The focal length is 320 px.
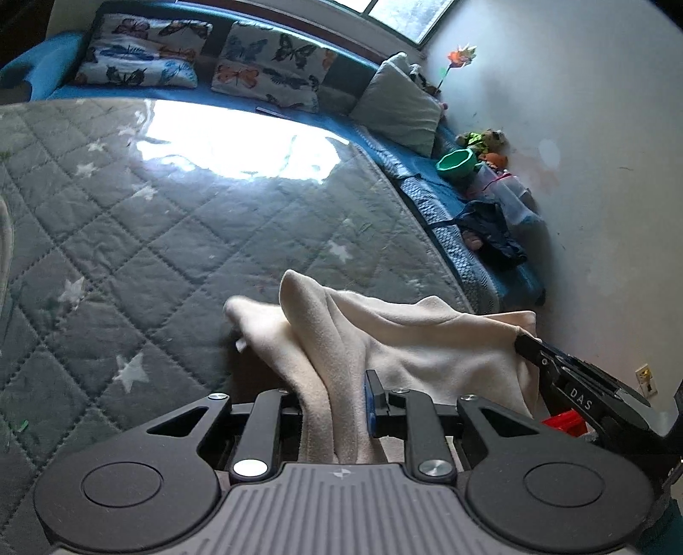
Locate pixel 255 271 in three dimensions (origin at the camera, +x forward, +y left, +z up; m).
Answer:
(0.243, 0.069, 0.022)

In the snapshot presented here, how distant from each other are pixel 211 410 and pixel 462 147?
7.271 ft

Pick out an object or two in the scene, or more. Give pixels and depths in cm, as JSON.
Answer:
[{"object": "bench", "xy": [171, 239], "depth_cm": 21.8}, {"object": "cream garment", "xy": [410, 342], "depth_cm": 22.7}]

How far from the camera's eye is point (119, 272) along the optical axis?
179 millimetres

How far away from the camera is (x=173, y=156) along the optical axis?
0.900 feet

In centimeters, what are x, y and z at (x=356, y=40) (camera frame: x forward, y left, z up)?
(190.2, -10.3, 207.1)

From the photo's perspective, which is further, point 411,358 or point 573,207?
point 573,207

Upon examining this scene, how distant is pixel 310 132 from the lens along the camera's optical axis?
465 mm

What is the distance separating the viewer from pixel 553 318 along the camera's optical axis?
155.3cm

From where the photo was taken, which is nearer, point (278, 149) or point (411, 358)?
point (411, 358)

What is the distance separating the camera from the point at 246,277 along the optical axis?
0.23m

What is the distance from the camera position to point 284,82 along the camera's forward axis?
1.35 meters

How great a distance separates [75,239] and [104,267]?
4.1cm

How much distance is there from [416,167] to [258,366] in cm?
168.3

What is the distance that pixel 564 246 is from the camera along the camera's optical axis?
58.35 inches

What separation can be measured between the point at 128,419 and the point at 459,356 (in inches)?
8.96

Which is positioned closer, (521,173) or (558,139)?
(558,139)

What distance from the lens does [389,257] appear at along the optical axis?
0.35 meters
